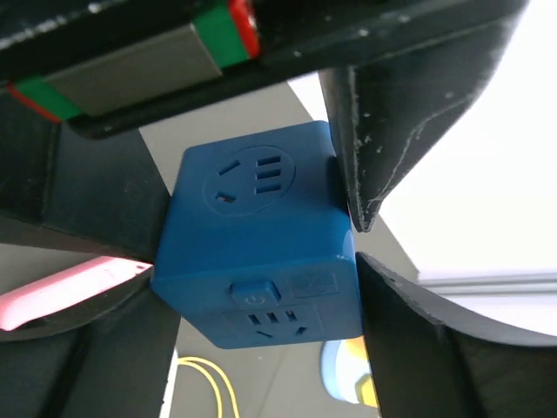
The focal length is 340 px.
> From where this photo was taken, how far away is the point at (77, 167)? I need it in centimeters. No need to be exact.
8
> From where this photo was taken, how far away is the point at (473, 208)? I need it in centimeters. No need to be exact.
60
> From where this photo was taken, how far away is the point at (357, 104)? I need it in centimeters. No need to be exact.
5
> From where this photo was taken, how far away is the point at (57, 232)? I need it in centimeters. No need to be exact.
8
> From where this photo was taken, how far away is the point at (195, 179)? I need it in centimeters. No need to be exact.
12
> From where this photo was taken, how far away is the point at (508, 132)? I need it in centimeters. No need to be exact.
48
